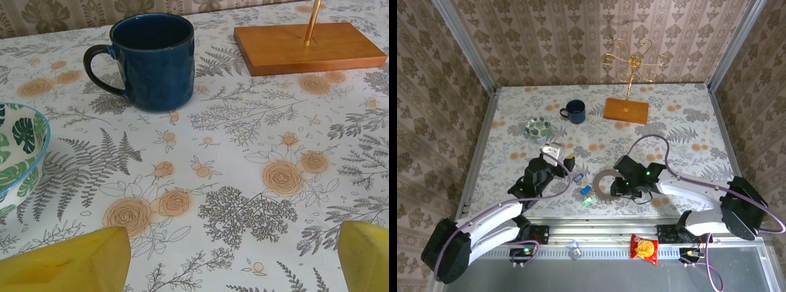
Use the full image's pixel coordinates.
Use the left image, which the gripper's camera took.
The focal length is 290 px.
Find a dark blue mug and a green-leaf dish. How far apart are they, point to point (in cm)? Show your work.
Dark blue mug: pixel (153, 58), depth ≈ 28.3 cm
Green-leaf dish: pixel (4, 153), depth ≈ 27.0 cm
Difference in the image plane ≈ 16.7 cm
Depth difference = 28.3 - 27.0 = 1.3 cm
Total distance = √(difference in the image plane² + depth difference²) = √(16.7² + 1.3²) = 16.8 cm
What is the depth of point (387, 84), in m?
0.409
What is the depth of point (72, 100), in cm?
35.3
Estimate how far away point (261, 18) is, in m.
0.545
